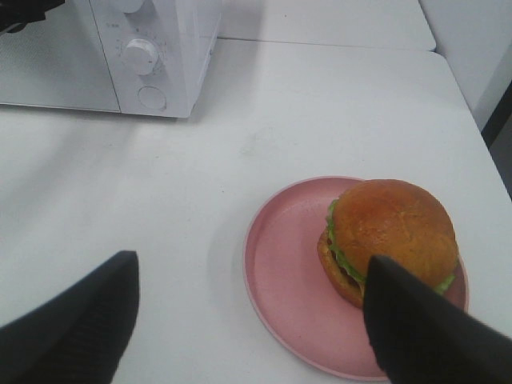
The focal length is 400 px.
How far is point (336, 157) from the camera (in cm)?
50.0
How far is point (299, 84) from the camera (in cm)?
60.6
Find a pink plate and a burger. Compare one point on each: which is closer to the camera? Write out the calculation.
Pink plate: at (288, 265), depth ≈ 38.4 cm
Burger: at (390, 232), depth ≈ 30.0 cm
Compare the depths: 30.0 < 38.4
Closer: burger
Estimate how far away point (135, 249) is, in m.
0.404
